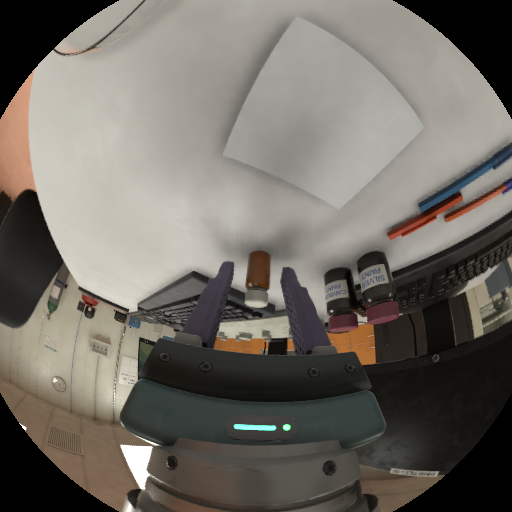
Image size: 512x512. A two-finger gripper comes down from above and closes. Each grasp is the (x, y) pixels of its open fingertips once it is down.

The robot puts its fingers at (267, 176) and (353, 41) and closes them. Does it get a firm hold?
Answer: Yes

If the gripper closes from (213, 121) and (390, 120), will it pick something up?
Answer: No

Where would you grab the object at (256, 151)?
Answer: [[271, 178], [386, 71]]

